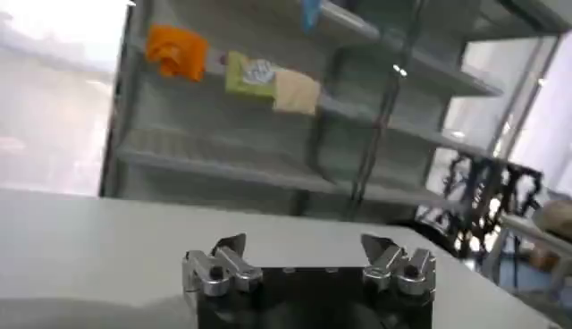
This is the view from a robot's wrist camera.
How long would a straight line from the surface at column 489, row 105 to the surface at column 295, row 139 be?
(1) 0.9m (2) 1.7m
2

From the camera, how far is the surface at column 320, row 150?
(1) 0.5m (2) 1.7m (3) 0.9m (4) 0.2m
2

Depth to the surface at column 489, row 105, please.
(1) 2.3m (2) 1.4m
1

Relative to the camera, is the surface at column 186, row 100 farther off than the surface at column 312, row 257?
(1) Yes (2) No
1

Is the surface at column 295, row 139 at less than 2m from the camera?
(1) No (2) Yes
2

